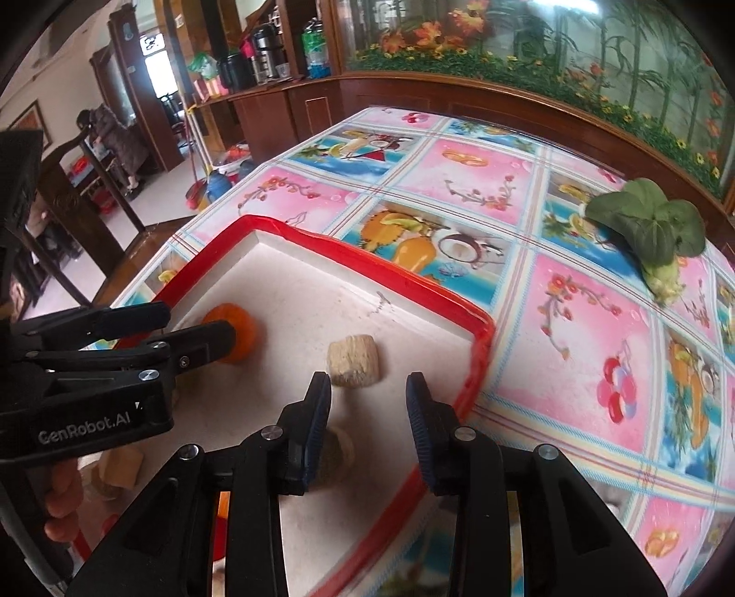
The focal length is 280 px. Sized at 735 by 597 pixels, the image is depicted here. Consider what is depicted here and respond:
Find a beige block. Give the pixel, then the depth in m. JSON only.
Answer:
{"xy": [354, 361], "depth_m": 0.134}

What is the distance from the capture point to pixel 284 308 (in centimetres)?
17.9

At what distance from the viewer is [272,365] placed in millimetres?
156

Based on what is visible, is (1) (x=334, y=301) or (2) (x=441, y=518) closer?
(2) (x=441, y=518)

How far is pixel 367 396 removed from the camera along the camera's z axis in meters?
0.141

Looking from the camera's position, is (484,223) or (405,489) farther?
(484,223)

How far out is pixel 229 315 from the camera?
146 millimetres

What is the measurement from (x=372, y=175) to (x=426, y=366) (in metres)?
0.207

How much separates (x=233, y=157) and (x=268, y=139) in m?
0.340

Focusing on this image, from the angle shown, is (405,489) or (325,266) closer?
(405,489)

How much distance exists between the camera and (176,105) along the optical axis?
2276 mm

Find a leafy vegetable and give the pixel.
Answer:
(653, 230)

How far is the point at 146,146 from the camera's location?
7.230 feet

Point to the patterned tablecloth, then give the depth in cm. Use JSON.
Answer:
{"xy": [574, 322], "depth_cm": 15.2}

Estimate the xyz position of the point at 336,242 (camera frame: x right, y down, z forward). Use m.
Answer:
(-0.017, -0.039, 0.167)

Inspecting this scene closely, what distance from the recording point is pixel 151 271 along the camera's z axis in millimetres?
210

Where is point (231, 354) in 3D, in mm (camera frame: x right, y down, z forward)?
(-76, 27, 147)

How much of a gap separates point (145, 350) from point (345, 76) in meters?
1.286

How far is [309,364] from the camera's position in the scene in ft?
0.508

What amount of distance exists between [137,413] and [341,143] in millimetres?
353
